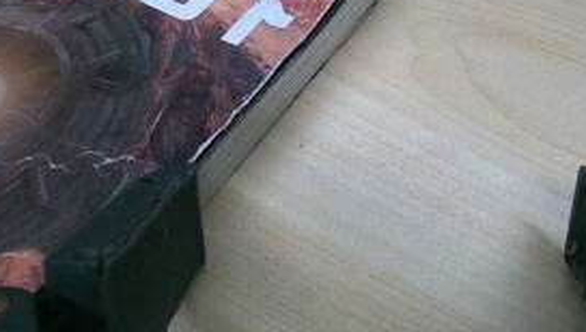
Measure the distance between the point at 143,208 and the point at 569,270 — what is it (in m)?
0.084

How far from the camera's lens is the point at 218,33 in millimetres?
115

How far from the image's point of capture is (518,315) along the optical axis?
0.293ft

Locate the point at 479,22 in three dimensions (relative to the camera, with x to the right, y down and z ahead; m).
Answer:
(0.053, -0.041, 0.128)

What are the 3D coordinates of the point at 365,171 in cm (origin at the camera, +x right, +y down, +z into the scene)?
(1.7, 0.1, 10.9)

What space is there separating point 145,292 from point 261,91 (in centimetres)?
5.1

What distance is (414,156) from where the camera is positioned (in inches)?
4.30

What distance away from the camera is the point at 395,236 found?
0.100 meters

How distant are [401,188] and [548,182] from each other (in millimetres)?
34

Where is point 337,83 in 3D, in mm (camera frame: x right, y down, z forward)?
(12, -22, 122)

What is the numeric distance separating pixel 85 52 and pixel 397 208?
0.085 metres

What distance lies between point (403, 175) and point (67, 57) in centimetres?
8.7

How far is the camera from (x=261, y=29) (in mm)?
113

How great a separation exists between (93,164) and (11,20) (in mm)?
56

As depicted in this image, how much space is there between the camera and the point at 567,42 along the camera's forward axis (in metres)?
0.122

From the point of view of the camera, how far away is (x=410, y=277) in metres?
0.096

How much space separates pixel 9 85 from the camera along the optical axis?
118 millimetres

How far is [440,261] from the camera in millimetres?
96

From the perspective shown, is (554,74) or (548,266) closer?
(548,266)

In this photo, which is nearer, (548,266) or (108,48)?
(548,266)
